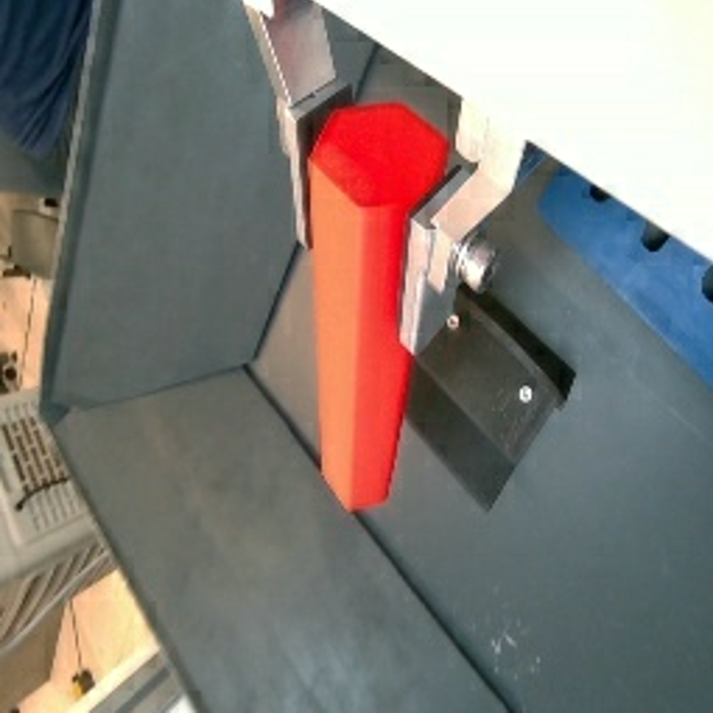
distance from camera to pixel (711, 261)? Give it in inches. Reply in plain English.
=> The distance between the lens and pixel (711, 261) is 10.2 in.
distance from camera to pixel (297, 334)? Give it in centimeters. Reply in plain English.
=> The z-distance from the camera to pixel (297, 334) is 48.6 cm.
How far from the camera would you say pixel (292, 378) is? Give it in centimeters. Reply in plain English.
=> The distance from the camera to pixel (292, 378) is 49.8 cm.
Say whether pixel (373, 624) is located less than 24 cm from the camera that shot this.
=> No
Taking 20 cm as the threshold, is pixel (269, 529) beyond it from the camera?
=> Yes
